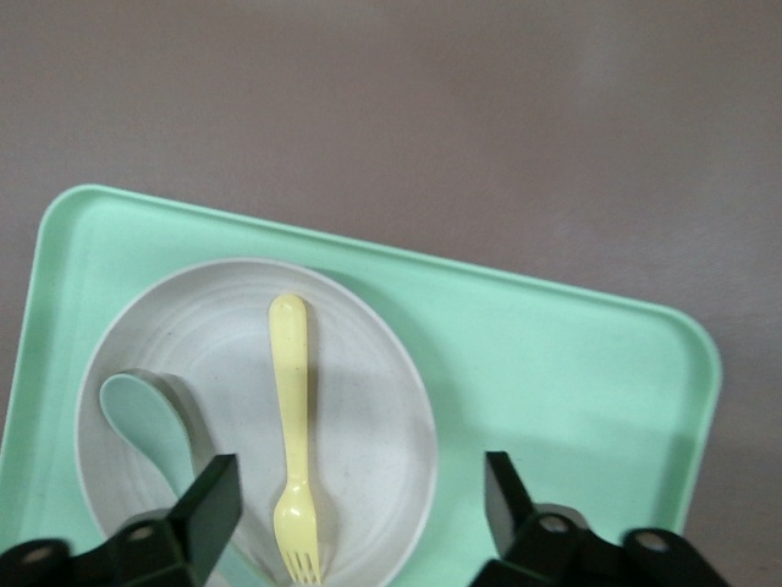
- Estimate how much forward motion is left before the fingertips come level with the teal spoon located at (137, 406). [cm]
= 9.5
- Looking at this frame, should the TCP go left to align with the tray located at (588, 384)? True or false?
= false
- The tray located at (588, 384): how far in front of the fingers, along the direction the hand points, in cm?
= 8.4
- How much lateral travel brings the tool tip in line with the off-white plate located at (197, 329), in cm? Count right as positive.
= -10.0
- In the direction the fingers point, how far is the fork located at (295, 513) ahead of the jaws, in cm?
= 8.9
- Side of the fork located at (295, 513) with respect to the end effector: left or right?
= left
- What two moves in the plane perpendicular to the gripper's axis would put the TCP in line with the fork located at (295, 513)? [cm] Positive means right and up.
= (-4.3, -7.1)
